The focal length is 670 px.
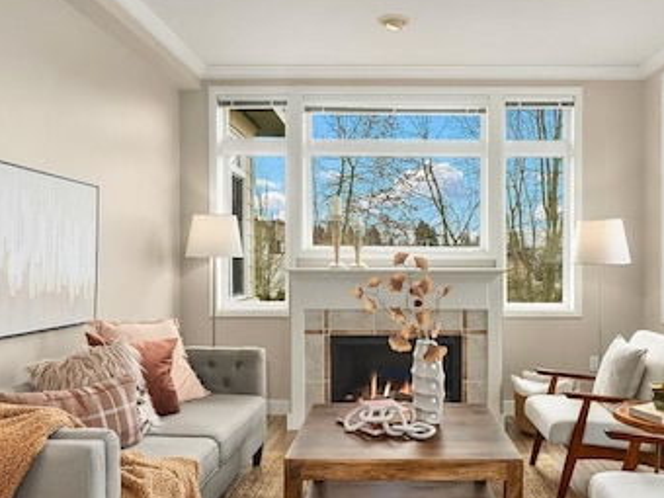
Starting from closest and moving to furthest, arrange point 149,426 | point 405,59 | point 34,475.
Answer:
1. point 34,475
2. point 149,426
3. point 405,59

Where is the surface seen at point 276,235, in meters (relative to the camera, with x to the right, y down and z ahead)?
(-0.45, -0.10, 5.66)

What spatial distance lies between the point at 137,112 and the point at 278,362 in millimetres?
2141

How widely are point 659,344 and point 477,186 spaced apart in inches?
89.6

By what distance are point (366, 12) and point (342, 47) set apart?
2.27 ft

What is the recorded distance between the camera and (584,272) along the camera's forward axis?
5.26 metres

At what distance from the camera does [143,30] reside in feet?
14.3

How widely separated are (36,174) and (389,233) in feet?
9.29

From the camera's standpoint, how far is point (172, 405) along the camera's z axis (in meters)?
3.50

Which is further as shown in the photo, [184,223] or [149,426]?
[184,223]

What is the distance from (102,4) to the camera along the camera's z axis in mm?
3859

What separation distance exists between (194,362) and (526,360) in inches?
105

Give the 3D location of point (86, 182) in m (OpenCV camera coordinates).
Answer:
(-1.36, -0.36, 3.98)

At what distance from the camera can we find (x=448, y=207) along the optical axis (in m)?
5.47

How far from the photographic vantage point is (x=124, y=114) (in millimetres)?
4520

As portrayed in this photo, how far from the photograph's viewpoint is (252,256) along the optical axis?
5691mm

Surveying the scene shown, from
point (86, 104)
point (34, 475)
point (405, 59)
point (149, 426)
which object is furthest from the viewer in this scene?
point (405, 59)

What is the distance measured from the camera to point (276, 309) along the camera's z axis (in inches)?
216

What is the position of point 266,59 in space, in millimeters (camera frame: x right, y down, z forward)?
(-472, -1408, 5269)

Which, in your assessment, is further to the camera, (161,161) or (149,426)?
(161,161)

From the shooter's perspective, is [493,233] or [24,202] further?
[493,233]

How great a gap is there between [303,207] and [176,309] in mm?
1302

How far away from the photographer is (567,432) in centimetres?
329
